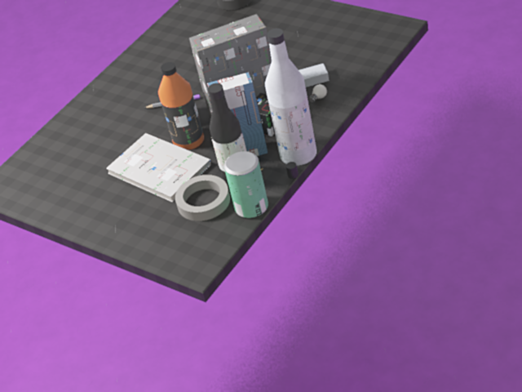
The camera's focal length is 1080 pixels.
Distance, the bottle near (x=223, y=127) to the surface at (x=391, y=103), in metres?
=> 1.57 metres
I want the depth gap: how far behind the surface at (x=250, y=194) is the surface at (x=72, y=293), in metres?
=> 1.11 metres
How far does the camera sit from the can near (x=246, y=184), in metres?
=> 2.04 metres
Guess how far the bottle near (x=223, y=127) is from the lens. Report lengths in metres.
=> 2.08 metres
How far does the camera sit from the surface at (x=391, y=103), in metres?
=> 3.56 metres
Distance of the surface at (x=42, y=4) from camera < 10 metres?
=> yes
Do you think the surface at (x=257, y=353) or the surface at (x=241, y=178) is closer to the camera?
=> the surface at (x=241, y=178)
